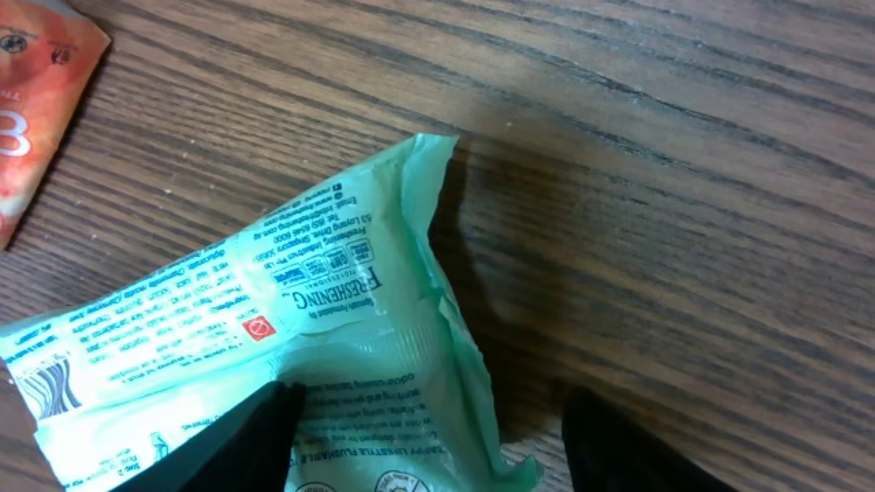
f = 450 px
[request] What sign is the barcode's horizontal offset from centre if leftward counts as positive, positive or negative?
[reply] positive
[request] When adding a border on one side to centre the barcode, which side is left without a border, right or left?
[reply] right
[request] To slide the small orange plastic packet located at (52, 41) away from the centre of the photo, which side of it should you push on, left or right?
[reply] right
